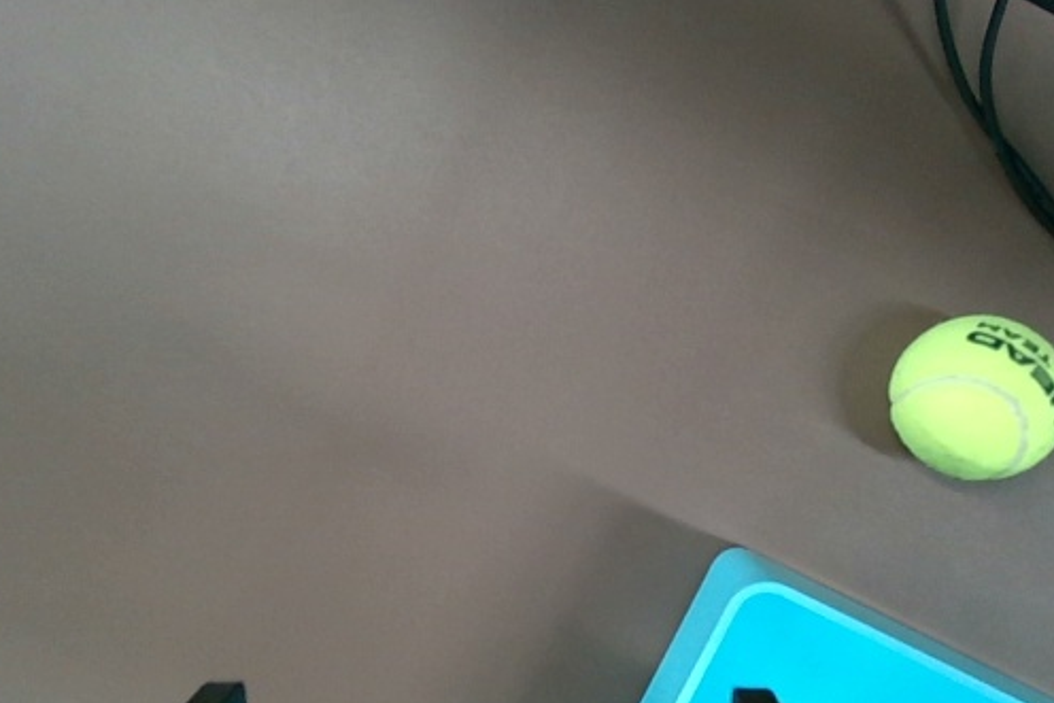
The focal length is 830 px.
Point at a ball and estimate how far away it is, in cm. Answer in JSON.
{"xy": [978, 393], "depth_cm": 30.9}
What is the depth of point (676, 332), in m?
0.373
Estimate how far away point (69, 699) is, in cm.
40.8
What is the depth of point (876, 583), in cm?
37.3
